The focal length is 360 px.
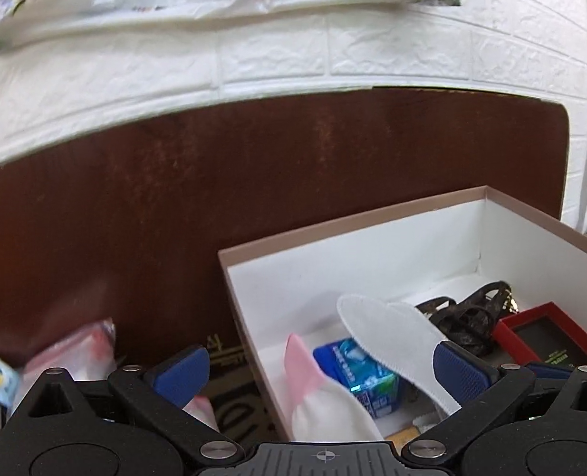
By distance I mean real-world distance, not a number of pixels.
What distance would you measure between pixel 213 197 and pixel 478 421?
25.7cm

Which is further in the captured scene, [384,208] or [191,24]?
[384,208]

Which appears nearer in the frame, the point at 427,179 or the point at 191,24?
the point at 191,24

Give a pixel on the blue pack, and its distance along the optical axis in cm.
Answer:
(356,371), 24.3 cm

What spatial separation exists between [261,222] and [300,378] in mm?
134

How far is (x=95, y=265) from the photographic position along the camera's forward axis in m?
0.268

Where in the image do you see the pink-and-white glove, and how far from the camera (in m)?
(323, 400), 0.224 m

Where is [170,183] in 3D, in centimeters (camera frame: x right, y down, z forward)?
(-9.8, -4.4, 26.9)

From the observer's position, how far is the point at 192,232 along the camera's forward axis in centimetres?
28.8

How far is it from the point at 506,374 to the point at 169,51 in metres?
0.308

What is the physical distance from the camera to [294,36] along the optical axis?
0.941ft

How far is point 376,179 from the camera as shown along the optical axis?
0.329 m

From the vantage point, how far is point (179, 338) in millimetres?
317

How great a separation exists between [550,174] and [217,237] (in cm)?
46.8

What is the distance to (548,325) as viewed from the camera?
28.4 centimetres

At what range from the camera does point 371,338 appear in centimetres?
26.6

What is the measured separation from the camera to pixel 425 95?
0.315m

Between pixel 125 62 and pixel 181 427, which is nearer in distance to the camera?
pixel 181 427

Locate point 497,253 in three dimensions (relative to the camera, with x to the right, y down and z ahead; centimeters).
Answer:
(23.9, 1.5, 37.0)
